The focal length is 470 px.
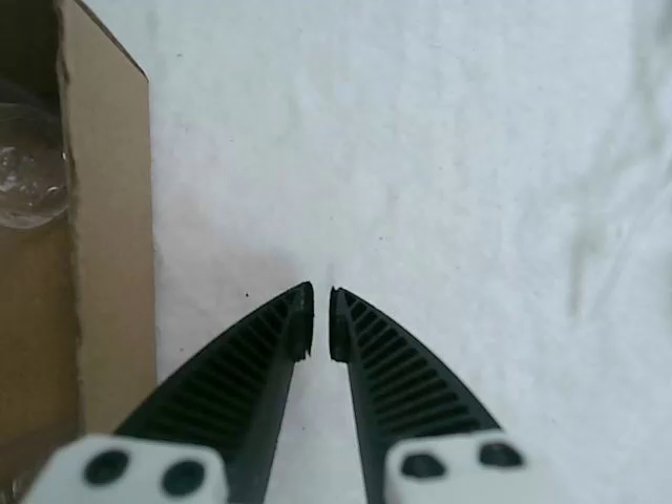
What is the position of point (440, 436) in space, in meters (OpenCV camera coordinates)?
(0.017, 0.032, 0.084)

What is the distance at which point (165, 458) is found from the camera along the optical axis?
0.230 feet

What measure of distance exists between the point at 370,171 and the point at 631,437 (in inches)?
4.82

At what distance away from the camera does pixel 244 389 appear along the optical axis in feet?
0.317

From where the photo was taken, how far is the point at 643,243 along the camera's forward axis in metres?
0.160

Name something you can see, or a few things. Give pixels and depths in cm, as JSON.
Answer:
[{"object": "box wall", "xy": [109, 242], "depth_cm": 11.8}, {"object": "bottle", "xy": [27, 172], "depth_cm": 15.2}]

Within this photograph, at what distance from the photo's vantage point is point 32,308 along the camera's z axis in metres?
0.153

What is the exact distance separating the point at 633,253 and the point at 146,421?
0.155 metres

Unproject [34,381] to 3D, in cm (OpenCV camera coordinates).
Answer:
(-10.0, 4.1, 15.2)

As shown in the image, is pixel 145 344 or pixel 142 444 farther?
pixel 145 344

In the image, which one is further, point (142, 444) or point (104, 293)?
point (104, 293)

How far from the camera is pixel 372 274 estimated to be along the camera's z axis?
6.15 inches

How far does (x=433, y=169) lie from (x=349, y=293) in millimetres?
56

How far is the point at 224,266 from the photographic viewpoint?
6.07 inches

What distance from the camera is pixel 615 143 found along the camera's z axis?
162 mm

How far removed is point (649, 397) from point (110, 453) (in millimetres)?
161

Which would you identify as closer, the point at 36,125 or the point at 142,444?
the point at 142,444

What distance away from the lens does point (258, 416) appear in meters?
0.092
